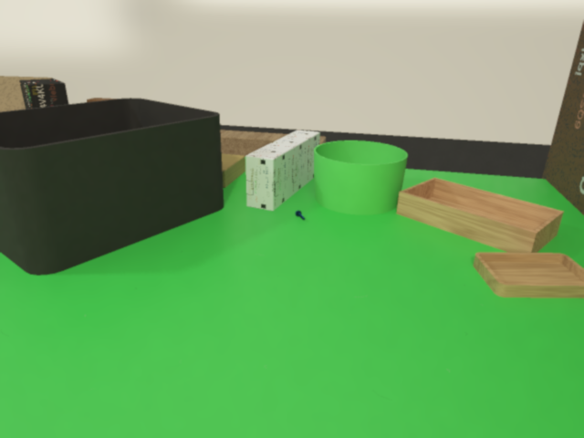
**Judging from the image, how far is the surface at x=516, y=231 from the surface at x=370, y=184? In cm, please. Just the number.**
15

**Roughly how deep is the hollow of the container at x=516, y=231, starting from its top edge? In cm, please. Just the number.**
2

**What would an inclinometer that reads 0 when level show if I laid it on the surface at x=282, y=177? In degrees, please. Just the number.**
90

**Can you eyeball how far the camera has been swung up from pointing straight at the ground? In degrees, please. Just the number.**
66

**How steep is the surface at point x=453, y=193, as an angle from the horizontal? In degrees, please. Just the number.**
90

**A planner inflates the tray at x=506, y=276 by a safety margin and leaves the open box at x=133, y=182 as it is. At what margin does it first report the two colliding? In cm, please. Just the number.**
27

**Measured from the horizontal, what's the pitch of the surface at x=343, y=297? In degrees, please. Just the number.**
0

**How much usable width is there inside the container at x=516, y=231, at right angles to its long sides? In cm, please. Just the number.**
7

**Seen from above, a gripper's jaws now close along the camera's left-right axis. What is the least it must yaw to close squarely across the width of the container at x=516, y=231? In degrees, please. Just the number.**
44

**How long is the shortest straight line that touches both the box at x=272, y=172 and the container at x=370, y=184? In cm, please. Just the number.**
2

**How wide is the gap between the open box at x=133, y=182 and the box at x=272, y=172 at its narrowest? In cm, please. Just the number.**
3

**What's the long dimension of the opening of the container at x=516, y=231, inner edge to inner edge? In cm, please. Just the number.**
14

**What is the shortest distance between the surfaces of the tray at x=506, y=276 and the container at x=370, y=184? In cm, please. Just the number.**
13

